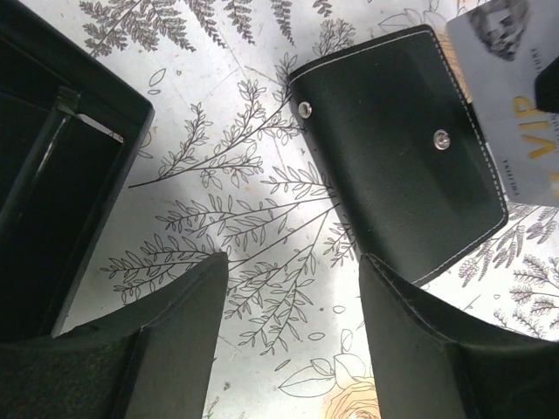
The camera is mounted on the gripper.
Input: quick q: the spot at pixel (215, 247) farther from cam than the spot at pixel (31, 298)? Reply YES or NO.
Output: YES.
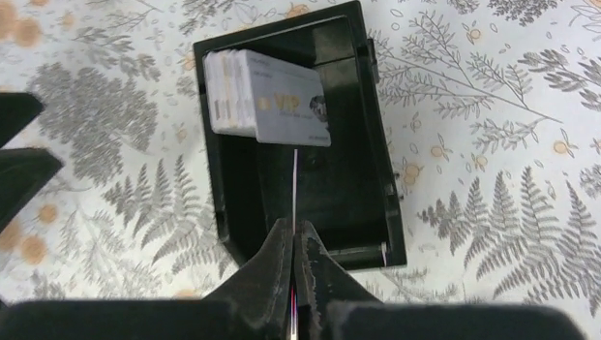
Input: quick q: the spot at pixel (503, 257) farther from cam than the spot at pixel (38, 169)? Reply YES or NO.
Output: YES.
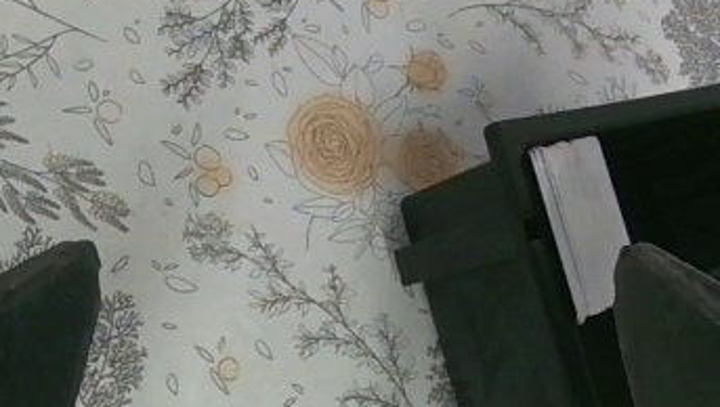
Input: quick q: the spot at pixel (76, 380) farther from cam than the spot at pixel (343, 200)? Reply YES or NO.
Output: NO.
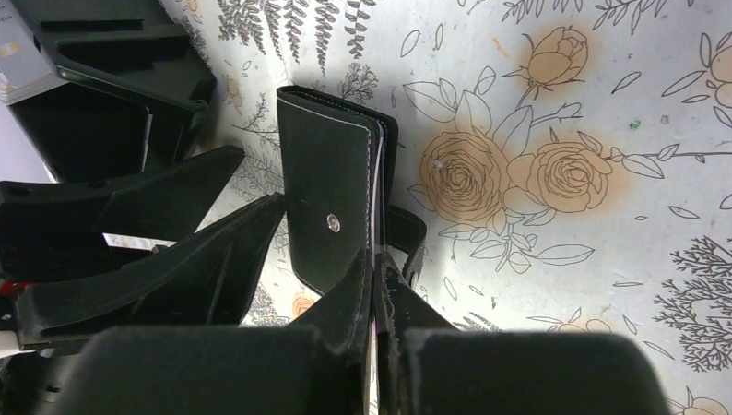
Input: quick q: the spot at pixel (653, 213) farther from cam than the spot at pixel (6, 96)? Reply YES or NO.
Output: NO.
